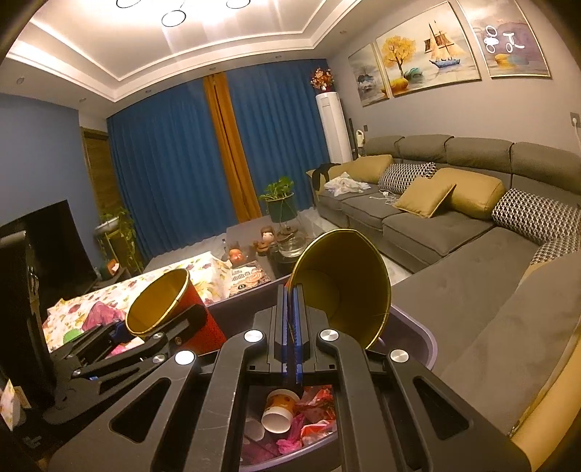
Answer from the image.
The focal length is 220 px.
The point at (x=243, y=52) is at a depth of 221.3 centimeters.
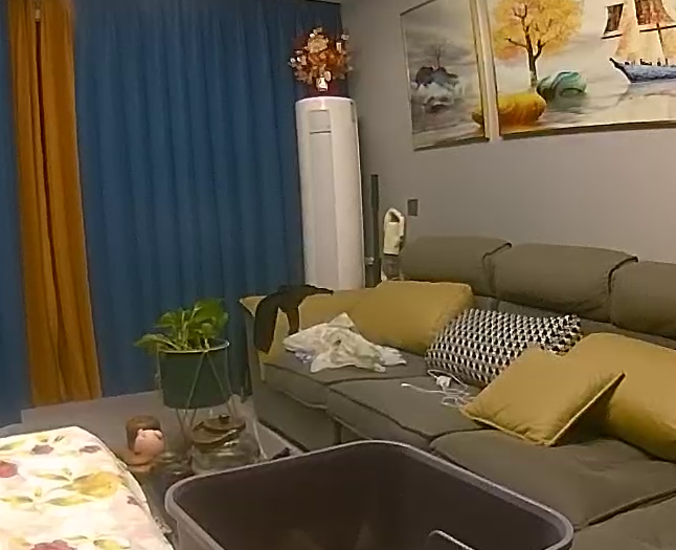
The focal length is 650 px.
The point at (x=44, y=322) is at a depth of 316.9 centimeters.
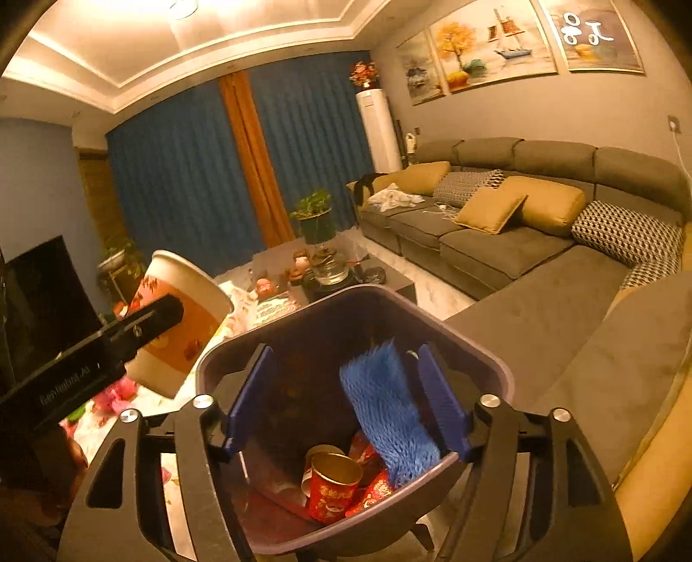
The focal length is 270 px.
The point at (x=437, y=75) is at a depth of 191.9 centimeters.
